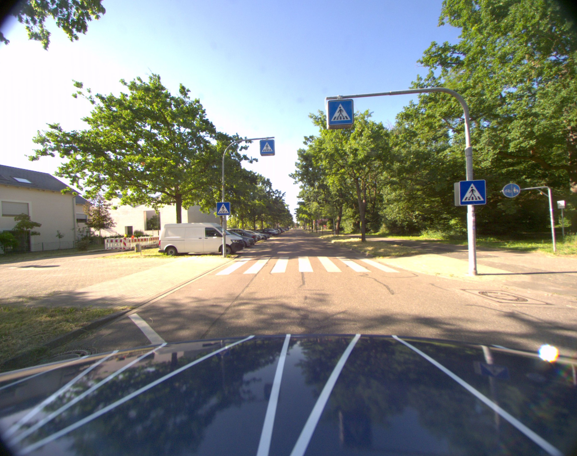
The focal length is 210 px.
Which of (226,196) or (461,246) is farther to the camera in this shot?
(226,196)

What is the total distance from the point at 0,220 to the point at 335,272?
32.3m

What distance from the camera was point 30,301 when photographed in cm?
528

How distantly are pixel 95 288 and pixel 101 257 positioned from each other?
1057 cm

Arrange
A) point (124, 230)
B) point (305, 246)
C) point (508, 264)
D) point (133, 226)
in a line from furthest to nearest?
point (133, 226)
point (124, 230)
point (305, 246)
point (508, 264)

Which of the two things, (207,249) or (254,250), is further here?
(254,250)

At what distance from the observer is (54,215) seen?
78.6ft

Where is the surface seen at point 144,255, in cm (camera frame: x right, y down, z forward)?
(-984, 189, 1407)

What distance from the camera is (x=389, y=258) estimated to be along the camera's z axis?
426 inches

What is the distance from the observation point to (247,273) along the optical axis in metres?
7.93

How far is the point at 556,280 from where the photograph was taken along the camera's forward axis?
5.87m

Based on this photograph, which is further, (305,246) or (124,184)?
(305,246)

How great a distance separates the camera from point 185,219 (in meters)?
42.8

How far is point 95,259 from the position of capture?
13229 mm

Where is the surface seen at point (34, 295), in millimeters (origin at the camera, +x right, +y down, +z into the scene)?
(-7226, 1936, 5869)

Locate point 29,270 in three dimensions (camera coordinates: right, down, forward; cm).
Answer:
(-1246, 204, 993)

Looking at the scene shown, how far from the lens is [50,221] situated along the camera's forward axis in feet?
77.8

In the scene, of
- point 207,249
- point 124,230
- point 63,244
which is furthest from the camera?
point 124,230

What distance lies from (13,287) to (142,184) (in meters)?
12.8

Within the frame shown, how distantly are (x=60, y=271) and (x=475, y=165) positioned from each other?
27.4 metres

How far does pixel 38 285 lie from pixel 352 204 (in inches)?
1555

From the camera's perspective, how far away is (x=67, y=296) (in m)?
5.75

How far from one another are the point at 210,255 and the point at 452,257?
13980 millimetres
